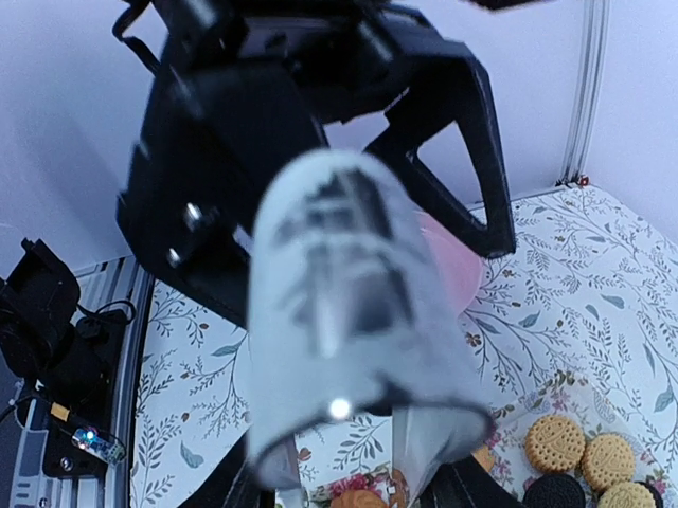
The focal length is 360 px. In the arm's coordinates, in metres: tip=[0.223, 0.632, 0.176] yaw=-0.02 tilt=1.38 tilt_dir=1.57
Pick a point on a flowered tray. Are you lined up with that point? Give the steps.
Flowered tray: at (568, 396)
Going straight down, the gripper lands at: (344, 436)
Gap right in the picture ≈ 0.175 m
Gap up in the picture ≈ 0.080 m
Picture right, in the arm's axes = (cos(yaw), sin(yaw)) = (cos(-0.02), sin(-0.02)) = (1.000, -0.020)
Picture up, in the arm's axes = (-sin(yaw), cos(yaw)) = (0.020, 1.000)
Move = gap right × picture right + gap up × picture up = 0.175 × (1.000, -0.020) + 0.080 × (0.020, 1.000) = (0.177, 0.076) m
Goal = tip + move = (0.223, 0.632) + (0.177, 0.076) = (0.400, 0.708) m
Length of the move = √(0.177² + 0.076²) = 0.193 m
Lined up (within 0.02 m)? 0.193 ≥ 0.02, so no
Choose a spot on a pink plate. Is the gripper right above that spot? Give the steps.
Pink plate: at (460, 265)
Going straight down, the gripper lands at: (344, 436)
Gap right in the picture ≈ 0.114 m
Gap up in the picture ≈ 0.240 m
Picture right, in the arm's axes = (cos(yaw), sin(yaw)) = (cos(-0.02), sin(-0.02)) = (1.000, -0.020)
Picture up, in the arm's axes = (-sin(yaw), cos(yaw)) = (0.020, 1.000)
Move = gap right × picture right + gap up × picture up = 0.114 × (1.000, -0.020) + 0.240 × (0.020, 1.000) = (0.119, 0.238) m
Goal = tip + move = (0.223, 0.632) + (0.119, 0.238) = (0.342, 0.870) m
Length of the move = √(0.119² + 0.238²) = 0.266 m
Lined up (within 0.02 m)? 0.266 ≥ 0.02, so no
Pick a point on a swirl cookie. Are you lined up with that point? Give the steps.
Swirl cookie: at (554, 443)
Going straight down, the gripper lands at: (344, 436)
Gap right in the picture ≈ 0.141 m
Gap up in the picture ≈ 0.037 m
Picture right, in the arm's axes = (cos(yaw), sin(yaw)) = (cos(-0.02), sin(-0.02)) = (1.000, -0.020)
Picture up, in the arm's axes = (-sin(yaw), cos(yaw)) = (0.020, 1.000)
Move = gap right × picture right + gap up × picture up = 0.141 × (1.000, -0.020) + 0.037 × (0.020, 1.000) = (0.142, 0.034) m
Goal = tip + move = (0.223, 0.632) + (0.142, 0.034) = (0.365, 0.666) m
Length of the move = √(0.142² + 0.034²) = 0.146 m
Lined up (within 0.02 m)? 0.146 ≥ 0.02, so no
